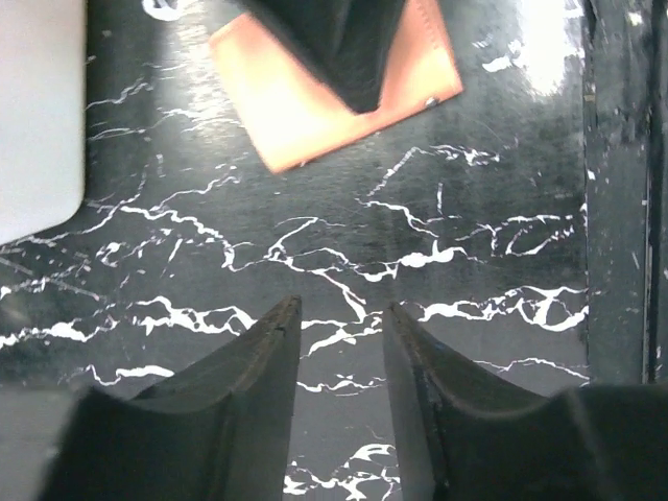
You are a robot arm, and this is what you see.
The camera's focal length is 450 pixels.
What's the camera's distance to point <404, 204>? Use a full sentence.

The picture puts point <404, 204> at a depth of 24.7 cm.

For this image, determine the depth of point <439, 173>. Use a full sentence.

The distance from the camera to point <439, 173> is 23.8 cm.

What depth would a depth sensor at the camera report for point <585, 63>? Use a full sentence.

The distance from the camera to point <585, 63> is 20.9 cm.

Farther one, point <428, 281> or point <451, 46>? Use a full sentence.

Looking at point <428, 281> and point <451, 46>, the one further back is point <428, 281>.

